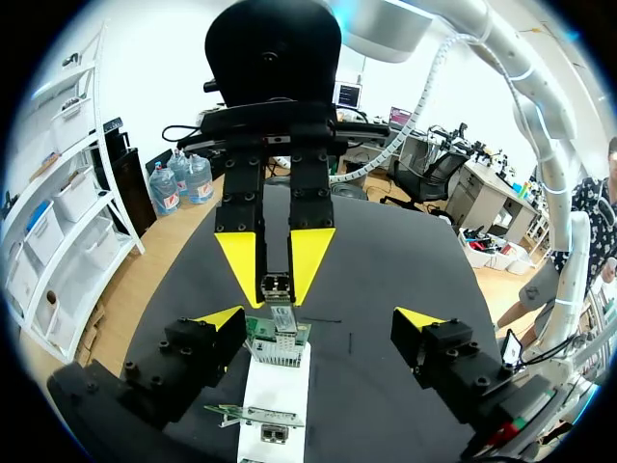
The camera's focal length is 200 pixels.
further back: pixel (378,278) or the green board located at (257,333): Pixel (378,278).
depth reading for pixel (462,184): 1.56 metres.
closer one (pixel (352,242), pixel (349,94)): Pixel (352,242).
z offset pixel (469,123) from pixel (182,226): 0.53 metres.
